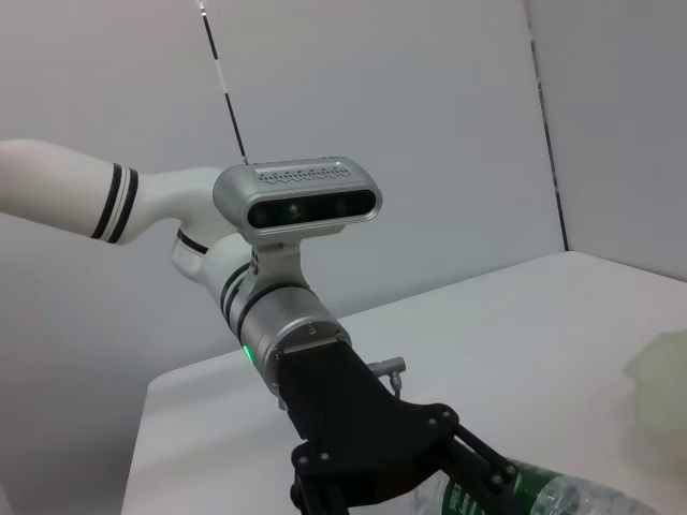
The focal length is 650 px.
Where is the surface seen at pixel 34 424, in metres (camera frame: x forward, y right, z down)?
(0.848, -0.408, 0.214)

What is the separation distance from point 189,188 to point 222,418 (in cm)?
26.6

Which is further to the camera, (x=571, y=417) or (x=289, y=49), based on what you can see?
(x=289, y=49)

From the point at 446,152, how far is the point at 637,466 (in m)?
0.54

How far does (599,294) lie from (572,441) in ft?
1.01

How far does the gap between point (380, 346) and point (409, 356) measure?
0.202ft

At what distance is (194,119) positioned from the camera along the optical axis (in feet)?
2.67

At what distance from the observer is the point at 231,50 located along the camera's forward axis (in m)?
0.81

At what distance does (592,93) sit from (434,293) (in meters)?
0.33

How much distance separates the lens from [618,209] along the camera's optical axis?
2.654 feet

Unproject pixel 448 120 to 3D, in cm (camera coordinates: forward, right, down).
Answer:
(88.1, 13.2, -18.7)

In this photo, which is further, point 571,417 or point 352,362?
point 571,417

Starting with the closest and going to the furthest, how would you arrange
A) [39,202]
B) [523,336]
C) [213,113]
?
1. [39,202]
2. [523,336]
3. [213,113]

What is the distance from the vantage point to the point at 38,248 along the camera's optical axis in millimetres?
800

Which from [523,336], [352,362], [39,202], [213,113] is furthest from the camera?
[213,113]

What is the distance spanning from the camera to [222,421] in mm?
674

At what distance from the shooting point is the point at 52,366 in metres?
0.84

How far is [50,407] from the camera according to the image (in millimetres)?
848

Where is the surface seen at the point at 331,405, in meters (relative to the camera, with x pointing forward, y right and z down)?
(0.314, -0.010, 0.071)

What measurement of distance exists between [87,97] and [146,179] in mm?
313

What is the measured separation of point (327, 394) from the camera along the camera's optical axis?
322 millimetres

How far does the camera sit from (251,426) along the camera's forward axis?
0.65 metres
